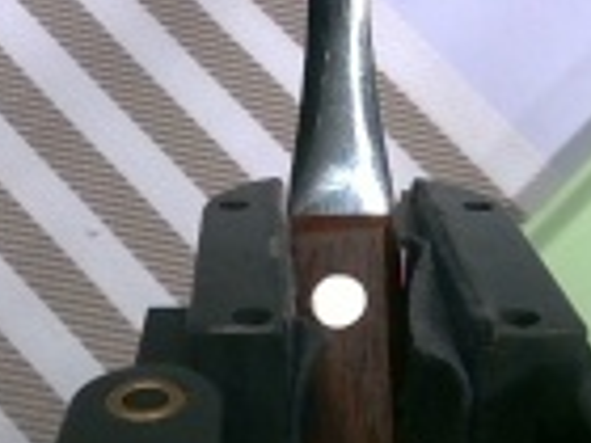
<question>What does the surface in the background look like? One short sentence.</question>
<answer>It has diagonal white and brownish-grey stripes.</answer>
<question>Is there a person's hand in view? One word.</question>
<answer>No</answer>
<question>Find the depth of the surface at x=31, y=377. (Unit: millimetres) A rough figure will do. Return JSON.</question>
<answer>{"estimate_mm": 202}</answer>
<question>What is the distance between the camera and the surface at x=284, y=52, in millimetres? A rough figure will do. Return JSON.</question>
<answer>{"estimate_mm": 239}</answer>
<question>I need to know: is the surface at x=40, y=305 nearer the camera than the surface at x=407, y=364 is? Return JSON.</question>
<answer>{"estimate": false}</answer>
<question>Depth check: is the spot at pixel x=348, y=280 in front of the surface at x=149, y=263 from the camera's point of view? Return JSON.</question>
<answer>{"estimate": true}</answer>
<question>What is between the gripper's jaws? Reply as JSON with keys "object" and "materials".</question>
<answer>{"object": "utensil with a brown handle", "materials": ["wood", "metal"]}</answer>
